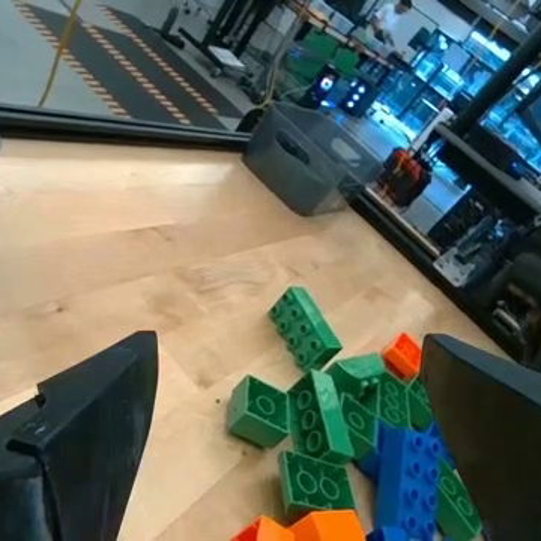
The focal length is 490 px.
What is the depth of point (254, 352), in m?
0.372
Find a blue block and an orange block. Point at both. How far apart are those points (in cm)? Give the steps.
Blue block: pixel (411, 450), depth ≈ 31.8 cm
Orange block: pixel (400, 353), depth ≈ 44.3 cm
Offset across the image ≈ 5.5 cm
Depth offset = 44.3 - 31.8 = 12.5 cm
Total distance = sqrt(offset across the image^2 + depth offset^2) = sqrt(5.5^2 + 12.5^2) = 13.7 cm
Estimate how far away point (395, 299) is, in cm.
61.6
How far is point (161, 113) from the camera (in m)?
3.137
